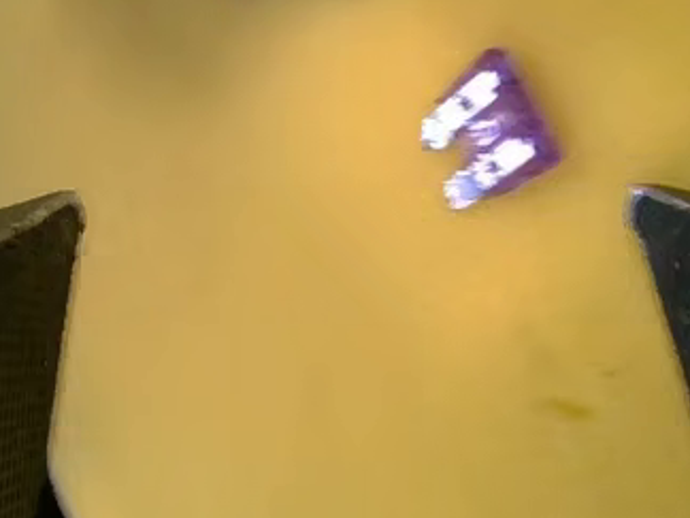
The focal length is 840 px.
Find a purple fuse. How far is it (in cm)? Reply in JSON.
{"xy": [488, 128], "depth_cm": 11.6}
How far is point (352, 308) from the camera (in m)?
0.131
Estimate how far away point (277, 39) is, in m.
0.152
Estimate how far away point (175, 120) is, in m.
0.170
